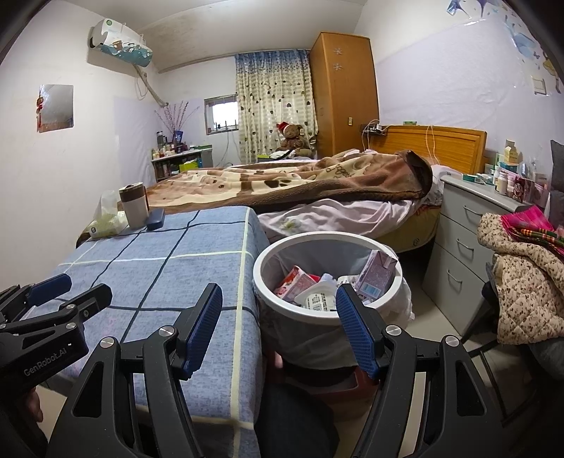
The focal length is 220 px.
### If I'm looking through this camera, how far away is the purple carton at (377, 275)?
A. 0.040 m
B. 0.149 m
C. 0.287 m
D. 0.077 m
C

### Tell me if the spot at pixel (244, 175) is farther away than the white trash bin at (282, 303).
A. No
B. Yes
B

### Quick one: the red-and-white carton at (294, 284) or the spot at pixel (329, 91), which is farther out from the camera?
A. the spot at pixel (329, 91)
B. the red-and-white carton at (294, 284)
A

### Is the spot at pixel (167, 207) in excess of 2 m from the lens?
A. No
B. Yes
A

